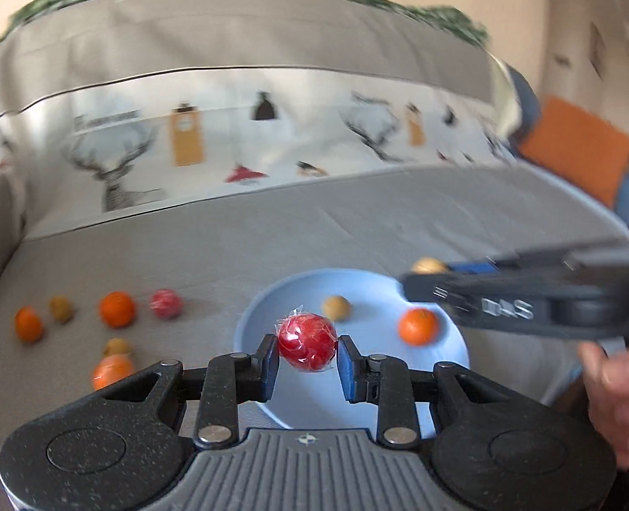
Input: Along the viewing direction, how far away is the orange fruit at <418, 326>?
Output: 0.268 m.
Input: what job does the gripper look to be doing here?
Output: moving small round items onto a plate
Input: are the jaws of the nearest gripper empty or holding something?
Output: They're holding a shiny red ball in a clear wrapper.
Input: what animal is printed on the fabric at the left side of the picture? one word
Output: deer
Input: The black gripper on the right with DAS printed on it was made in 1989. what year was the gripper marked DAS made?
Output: It was made in 1989.
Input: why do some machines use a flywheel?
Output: It stores rotational energy and keeps the speed steady.
